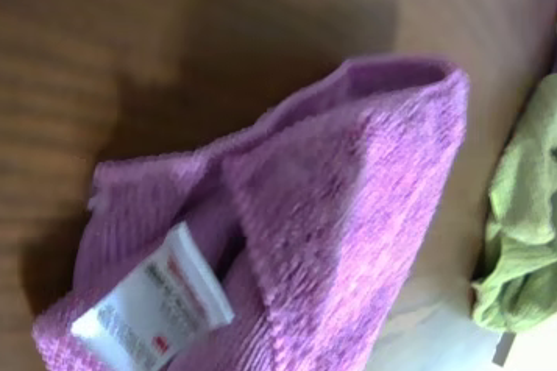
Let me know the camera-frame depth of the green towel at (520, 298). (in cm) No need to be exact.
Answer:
Measured from the camera, the green towel at (520, 298) is 52 cm away.
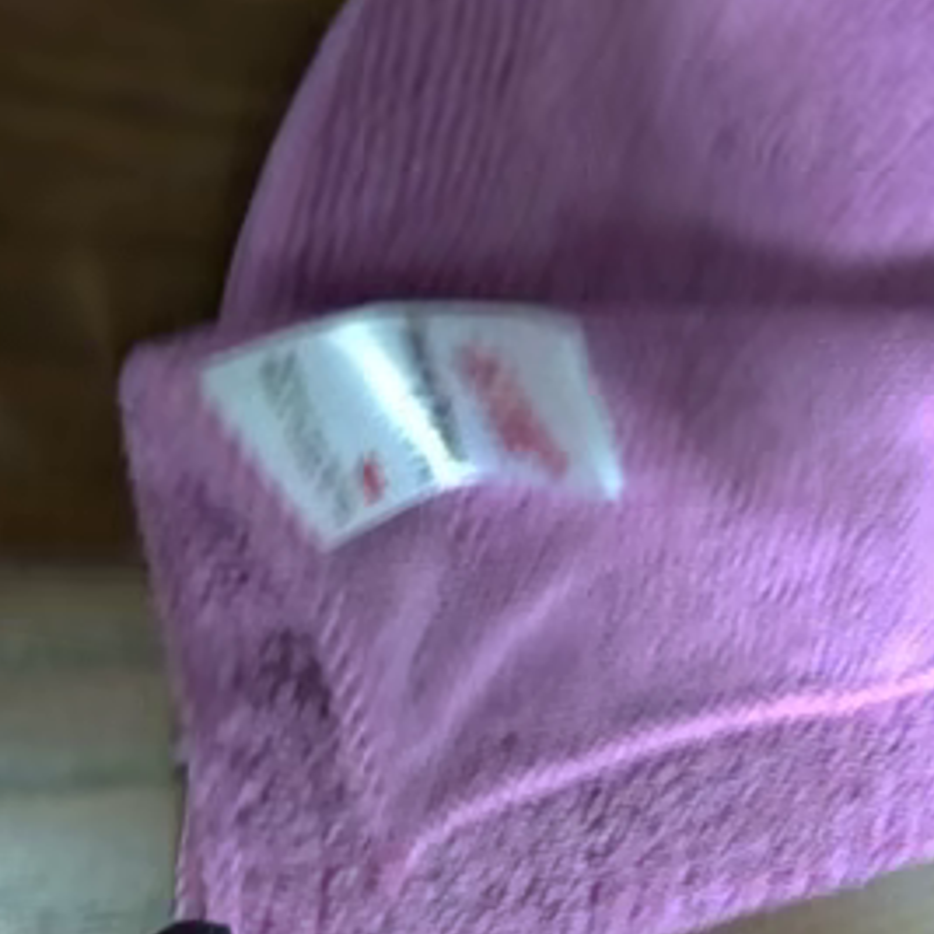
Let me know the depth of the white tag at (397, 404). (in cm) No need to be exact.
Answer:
Measured from the camera, the white tag at (397, 404) is 11 cm away.
